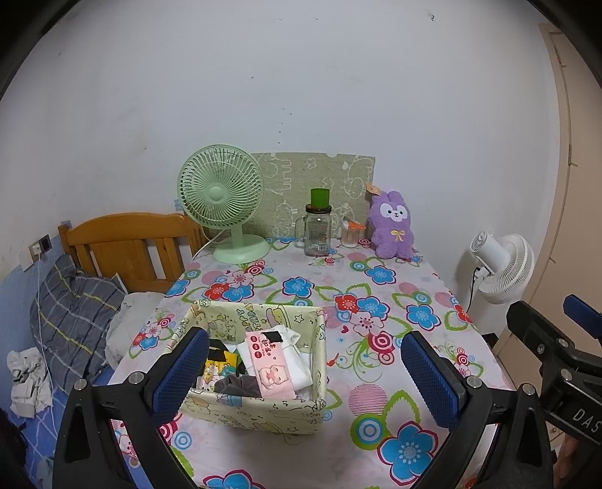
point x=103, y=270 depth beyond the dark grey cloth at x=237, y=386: 60 centimeters
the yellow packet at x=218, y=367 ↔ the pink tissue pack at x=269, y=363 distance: 8 centimeters
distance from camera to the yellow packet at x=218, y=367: 27 centimeters
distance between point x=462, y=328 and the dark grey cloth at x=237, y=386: 45 centimeters
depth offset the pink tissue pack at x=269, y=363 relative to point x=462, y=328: -14 centimeters
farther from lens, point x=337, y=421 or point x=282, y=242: point x=282, y=242
